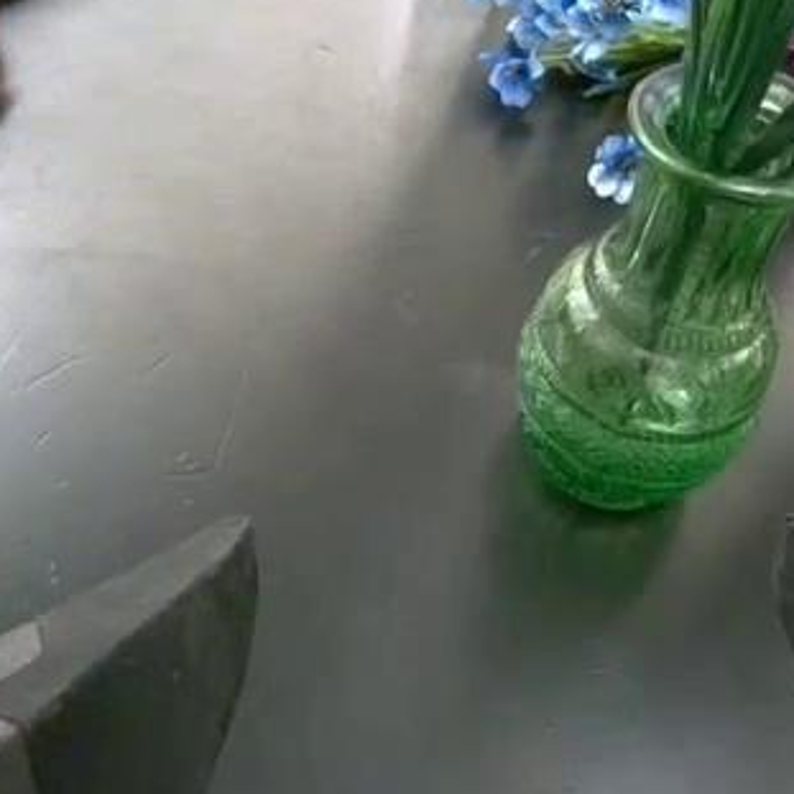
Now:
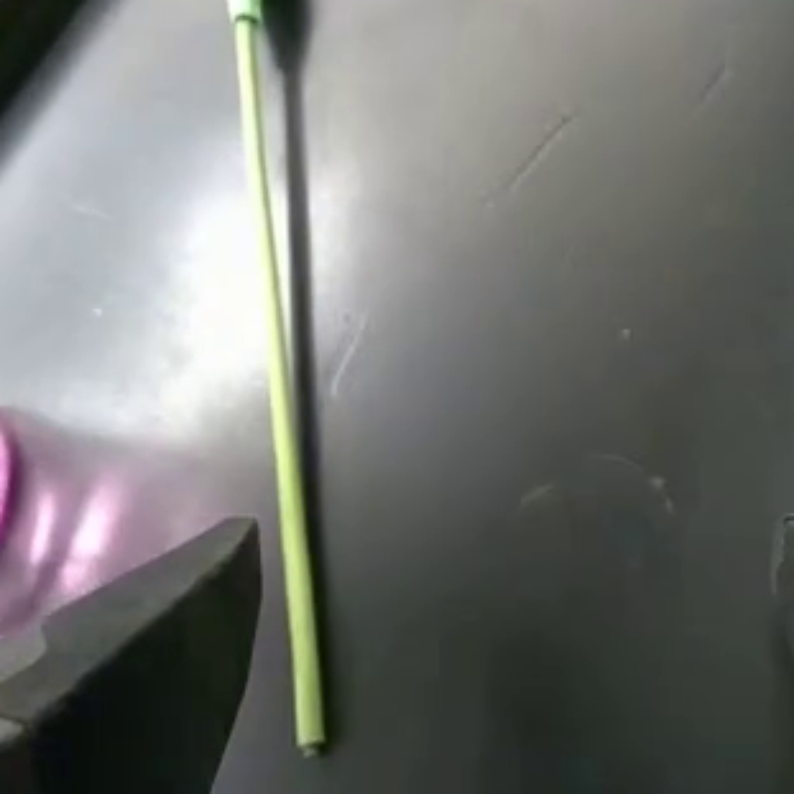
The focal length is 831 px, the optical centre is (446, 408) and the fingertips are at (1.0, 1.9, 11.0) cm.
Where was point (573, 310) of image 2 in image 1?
[41, 467]
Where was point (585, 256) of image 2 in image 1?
[58, 439]
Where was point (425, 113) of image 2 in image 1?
out of view
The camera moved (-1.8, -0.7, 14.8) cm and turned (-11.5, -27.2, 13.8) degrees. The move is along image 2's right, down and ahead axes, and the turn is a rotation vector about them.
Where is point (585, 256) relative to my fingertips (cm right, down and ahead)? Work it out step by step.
In image 1: (58, 439)
Lens distortion: small
Without the rotation = (58, 439) rotated by (11.5, 27.2, -13.8) degrees = (472, 313)
Parallax in x = 472 − 585 = -113 px
Pixels from centre = 472 − 446 = 26 px
Depth = (focal length × move right − pixels from centre × move ahead) / parallax = (831 × (-1.8) − 26 × 14.8) / (-113) = (-1495.8 − 384.8) / (-113) = -1880.6 / (-113) = 16.6 cm
Right of the camera = (x − centre x) × depth / focal length = (585 − 446) × 16.6 / 831 = 2.8 cm
Down from the camera = (y − centre y) × depth / focal length = (256 − 408) × 16.6 / 831 = -3.0 cm
Offset = (right, down, depth) − fingertips = (2.8, -3.0, 16.6) − (1.0, 1.9, 11.0) = (1.8, -4.9, 5.6) cm
Between the fingers? no
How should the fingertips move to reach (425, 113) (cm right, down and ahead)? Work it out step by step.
In image 1: out of view, so can't triangulate
Depth ≈ 19.0 cm
Right of the camera = (x − centre x) × depth / focal length = (425 − 446) × 19.0 / 831 = -0.5 cm
Down from the camera = (y − centre y) × depth / focal length = (113 − 408) × 19.0 / 831 = -6.7 cm
Offset = (right, down, depth) − fingertips = (-0.5, -6.7, 19.0) − (1.0, 1.9, 11.0) = (-1.5, -8.6, 8.0) cm
Between the fingers? no
